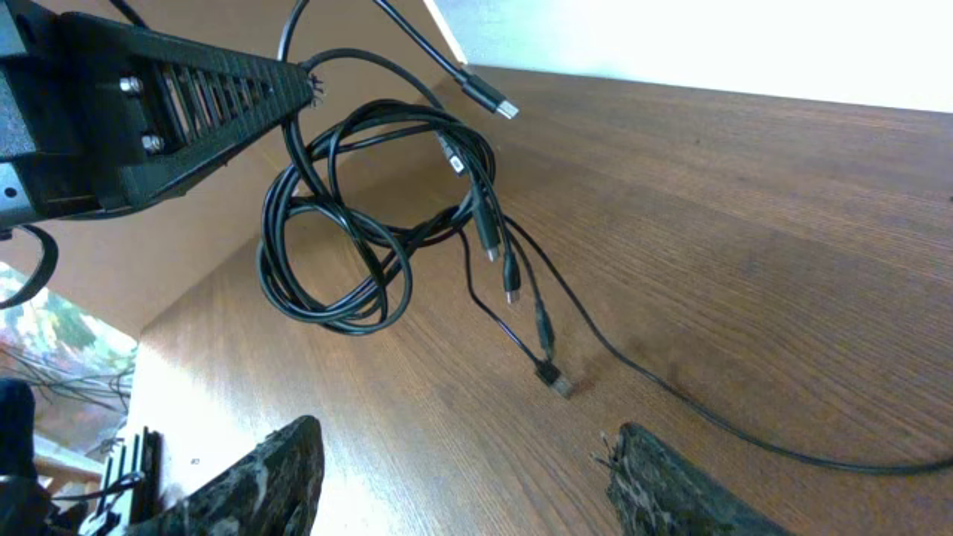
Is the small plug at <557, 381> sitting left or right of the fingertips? Right.
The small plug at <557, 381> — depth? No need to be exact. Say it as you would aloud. Three hundred sixty-nine millimetres.
